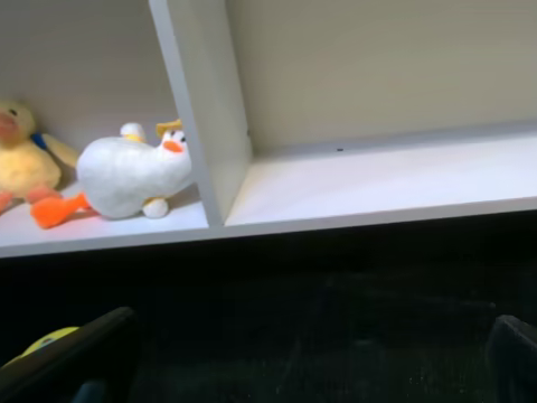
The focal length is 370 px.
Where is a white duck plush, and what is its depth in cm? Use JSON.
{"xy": [126, 174], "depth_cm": 32.4}
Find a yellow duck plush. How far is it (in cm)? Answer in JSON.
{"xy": [5, 157], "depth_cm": 39.3}
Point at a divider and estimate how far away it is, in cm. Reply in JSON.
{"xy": [200, 112], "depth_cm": 28.7}
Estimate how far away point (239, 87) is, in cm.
43.6
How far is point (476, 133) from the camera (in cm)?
44.9
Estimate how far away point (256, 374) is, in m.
0.285
